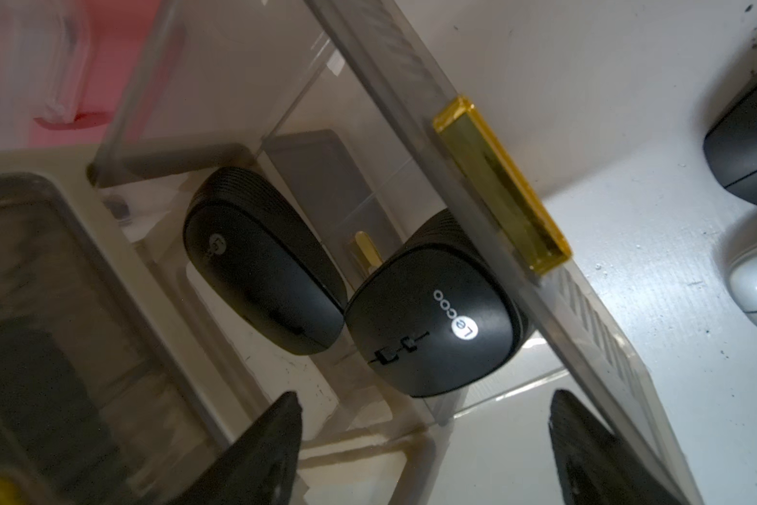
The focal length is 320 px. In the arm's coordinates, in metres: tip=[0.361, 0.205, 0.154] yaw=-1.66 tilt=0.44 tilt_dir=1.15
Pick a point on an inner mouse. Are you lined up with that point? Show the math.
Inner mouse: pixel (262, 264)
Spot straight below the gripper: (460, 338)
Gap right in the image: about -0.090 m
Gap up in the image: about 0.017 m
Image right, in the arm's axes = (cos(yaw), sin(yaw)) = (cos(-1.66), sin(-1.66)) = (-0.089, -0.996)
Image up, in the arm's axes = (-sin(yaw), cos(yaw)) = (0.996, -0.089)
Move = gap right * image right + gap up * image up = -0.090 * (-0.089, -0.996) + 0.017 * (0.996, -0.089) = (0.025, 0.088) m
New position = tip + move = (0.361, 0.205) + (0.025, 0.088) = (0.386, 0.293) m
Length of the move = sqrt(0.025^2 + 0.088^2) = 0.091 m
Lined up (within 0.02 m)? 0.091 >= 0.02, so no
